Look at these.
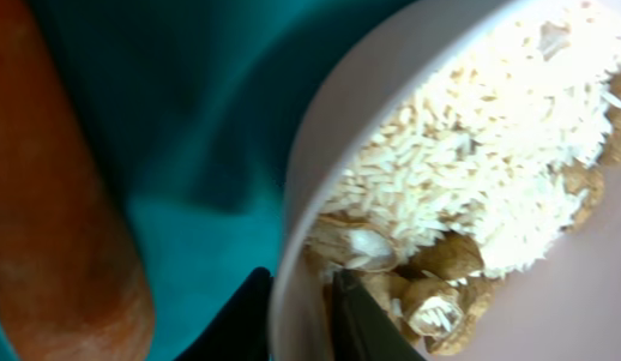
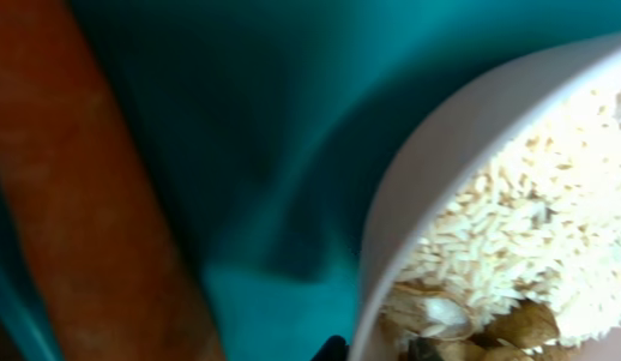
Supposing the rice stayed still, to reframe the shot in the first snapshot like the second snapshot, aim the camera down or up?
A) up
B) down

A

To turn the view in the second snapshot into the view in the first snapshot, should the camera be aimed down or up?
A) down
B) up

A

